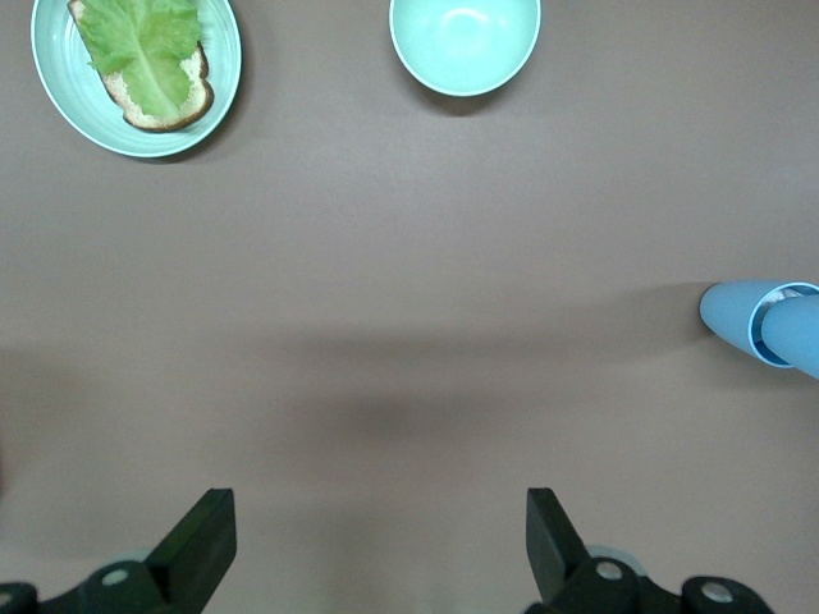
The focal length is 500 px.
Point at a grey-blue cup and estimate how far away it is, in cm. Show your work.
Location: (735, 307)
Edge pixels: (741, 349), (766, 280)
Size in pixels = sqrt((766 - 741)**2 + (349 - 280)**2) = 73 px
True size ~ 6.7 cm
Distance from the camera = focal length * true size / size in pixels = 500 * 6.7 / 73 = 45.9 cm
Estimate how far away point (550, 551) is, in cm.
12.2
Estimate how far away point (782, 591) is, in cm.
60.4
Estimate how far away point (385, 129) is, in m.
0.503
